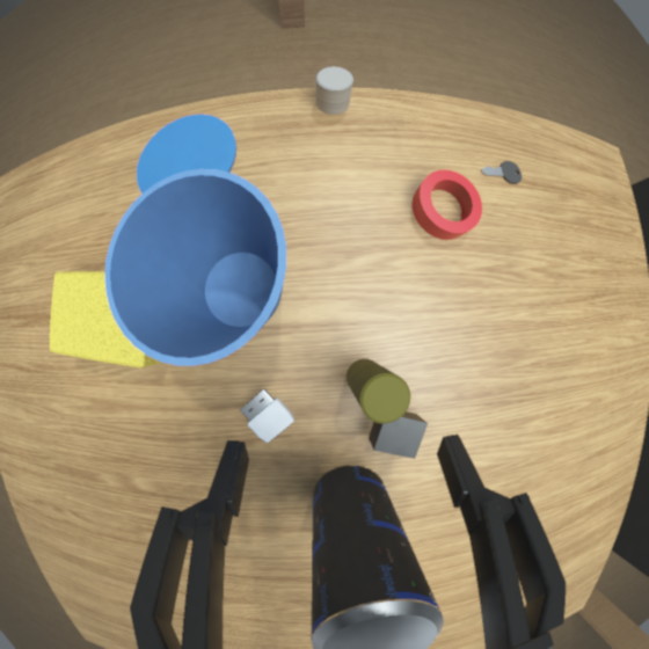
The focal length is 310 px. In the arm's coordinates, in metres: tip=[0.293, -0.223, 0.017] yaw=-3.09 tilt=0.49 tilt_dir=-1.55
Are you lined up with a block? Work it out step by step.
Block: pixel (399, 436)
Going straight down, the gripper lands at: (334, 406)
Error right in the picture ~ 0.039 m
Error up in the picture ~ -0.016 m
Picture right, in the arm's axes = (cos(yaw), sin(yaw)) = (cos(-3.09), sin(-3.09)) = (-0.999, -0.052)
Picture up, in the arm's axes = (-sin(yaw), cos(yaw)) = (0.052, -0.999)
Move = error right * picture right + error up * picture up = 0.039 * (-0.999, -0.052) + (-0.016) * (0.052, -0.999) = (-0.040, 0.014) m
Goal = tip + move = (0.293, -0.223) + (-0.040, 0.014) = (0.253, -0.209) m
Distance to move = sqrt((-0.040)**2 + 0.014**2) = 0.042 m
Lined up (within 0.02 m)? 0.042 >= 0.02, so no
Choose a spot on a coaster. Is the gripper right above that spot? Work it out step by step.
Coaster: pixel (187, 150)
Going straight down, the gripper lands at: (334, 406)
Error right in the picture ~ -0.111 m
Error up in the picture ~ 0.192 m
Picture right, in the arm's axes = (cos(yaw), sin(yaw)) = (cos(-3.09), sin(-3.09)) = (-0.999, -0.052)
Picture up, in the arm's axes = (-sin(yaw), cos(yaw)) = (0.052, -0.999)
Move = error right * picture right + error up * picture up = -0.111 * (-0.999, -0.052) + 0.192 * (0.052, -0.999) = (0.121, -0.186) m
Goal = tip + move = (0.293, -0.223) + (0.121, -0.186) = (0.414, -0.409) m
Distance to move = sqrt(0.121**2 + (-0.186)**2) = 0.222 m
Lined up (within 0.02 m)? 0.222 >= 0.02, so no
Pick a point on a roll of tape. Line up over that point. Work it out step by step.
Roll of tape: pixel (459, 192)
Going straight down, the gripper lands at: (334, 406)
Error right in the picture ~ 0.094 m
Error up in the picture ~ 0.150 m
Picture right, in the arm's axes = (cos(yaw), sin(yaw)) = (cos(-3.09), sin(-3.09)) = (-0.999, -0.052)
Picture up, in the arm's axes = (-sin(yaw), cos(yaw)) = (0.052, -0.999)
Move = error right * picture right + error up * picture up = 0.094 * (-0.999, -0.052) + 0.150 * (0.052, -0.999) = (-0.086, -0.155) m
Goal = tip + move = (0.293, -0.223) + (-0.086, -0.155) = (0.207, -0.378) m
Distance to move = sqrt((-0.086)**2 + (-0.155)**2) = 0.177 m
Already lined up (within 0.02 m)? 0.177 >= 0.02, so no
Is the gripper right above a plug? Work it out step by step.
Plug: pixel (267, 415)
Going straight down, the gripper lands at: (334, 406)
Error right in the picture ~ -0.044 m
Error up in the picture ~ -0.004 m
Picture right, in the arm's axes = (cos(yaw), sin(yaw)) = (cos(-3.09), sin(-3.09)) = (-0.999, -0.052)
Picture up, in the arm's axes = (-sin(yaw), cos(yaw)) = (0.052, -0.999)
Move = error right * picture right + error up * picture up = -0.044 * (-0.999, -0.052) + (-0.004) * (0.052, -0.999) = (0.044, 0.006) m
Goal = tip + move = (0.293, -0.223) + (0.044, 0.006) = (0.337, -0.217) m
Distance to move = sqrt(0.044**2 + 0.006**2) = 0.044 m
Lined up (within 0.02 m)? 0.044 >= 0.02, so no
